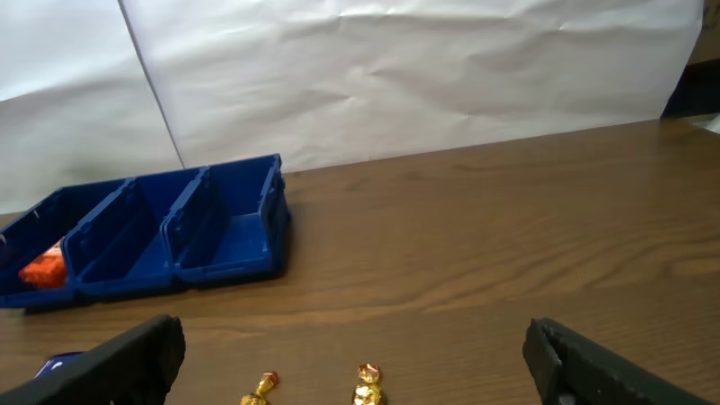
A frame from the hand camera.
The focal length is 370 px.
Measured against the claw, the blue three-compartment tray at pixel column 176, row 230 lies left.
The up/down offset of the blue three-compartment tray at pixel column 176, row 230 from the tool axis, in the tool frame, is 12.1 cm down.
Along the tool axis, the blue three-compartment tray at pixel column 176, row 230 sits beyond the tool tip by 23.5 cm.
